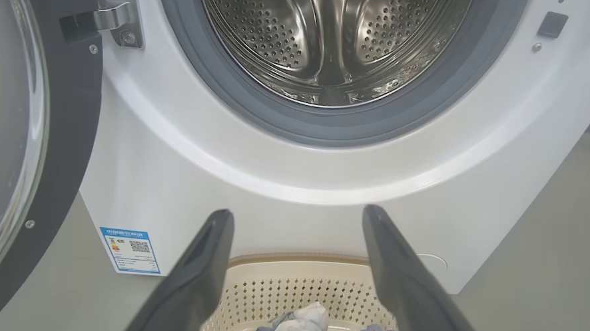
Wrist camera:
Estimate the real-world distance between pixel column 510, row 163 and pixel column 93, row 246.
Options: 115.7 cm | 64.2 cm | 35.7 cm
64.2 cm

For pixel column 495, row 206 and pixel column 90, row 64, which is farther from the camera?
Options: pixel column 495, row 206 | pixel column 90, row 64
pixel column 495, row 206

Checking: how far is pixel column 510, row 163 from my camera right now?
Options: 37.5 cm | 21.4 cm
37.5 cm

Which is farther from the spot the photo was taken from, pixel column 433, row 189 or pixel column 93, row 246?
Options: pixel column 93, row 246 | pixel column 433, row 189
pixel column 93, row 246

For this image, determine the depth of pixel column 509, row 119.
Options: 34.5 cm | 61.5 cm | 19.3 cm | 109.9 cm
34.5 cm

How far apart, point to point, are pixel column 90, row 64 and pixel column 433, row 189?
Options: 26.5 cm | 37.3 cm
37.3 cm

Work out how far pixel column 480, row 94 is from the camera's viewpoint.
Options: 102.6 cm | 58.9 cm | 33.8 cm | 178.9 cm
33.8 cm

